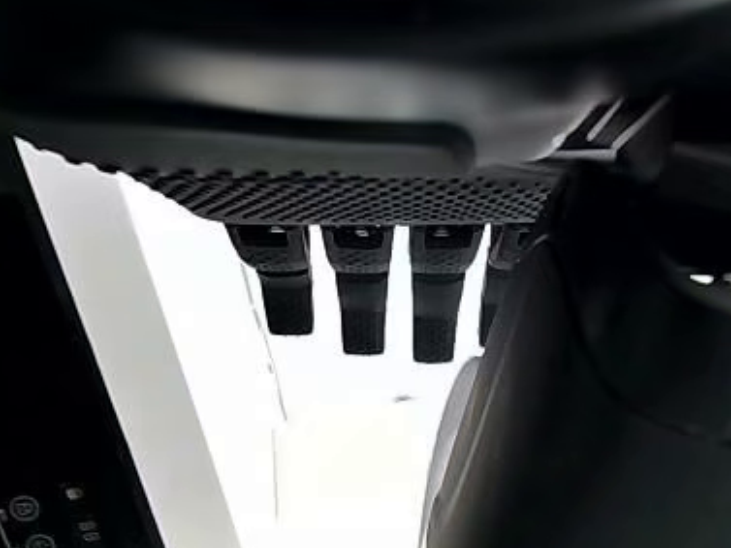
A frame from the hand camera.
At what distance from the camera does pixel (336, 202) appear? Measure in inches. 3.6 in
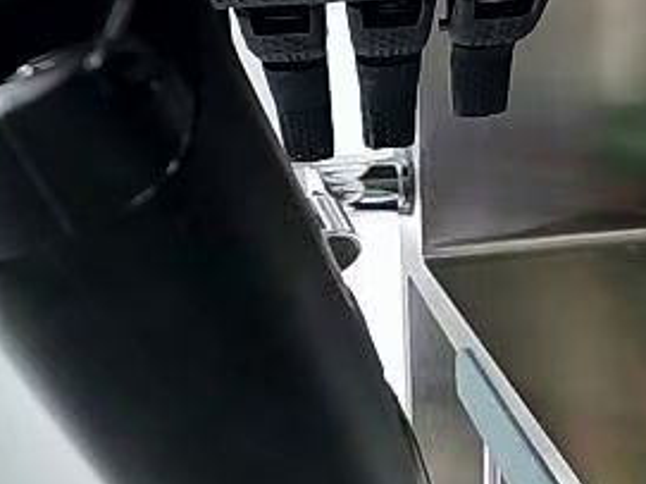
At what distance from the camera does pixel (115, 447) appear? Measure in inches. 2.7 in
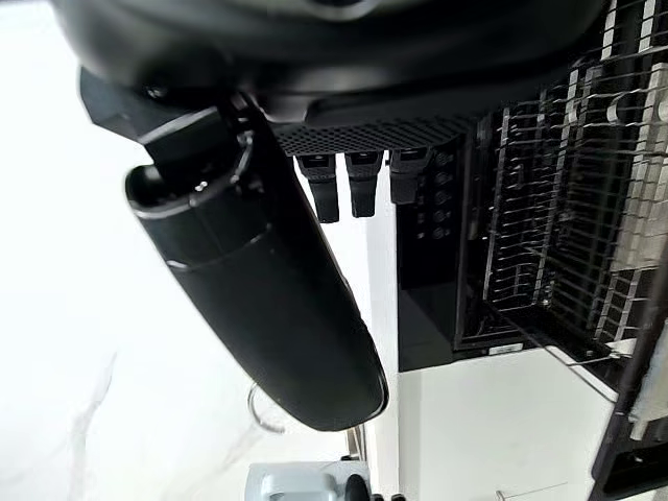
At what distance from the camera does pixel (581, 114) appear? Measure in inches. 17.9 in
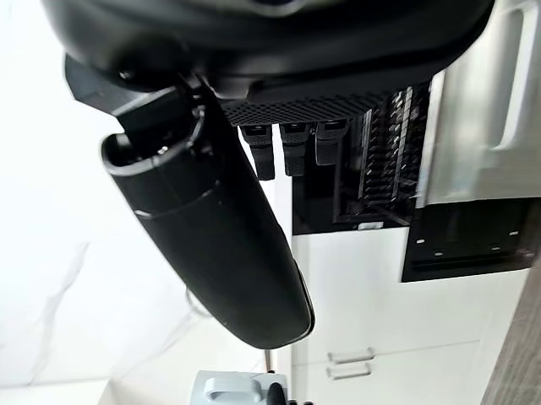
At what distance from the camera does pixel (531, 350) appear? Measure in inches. 30.1 in
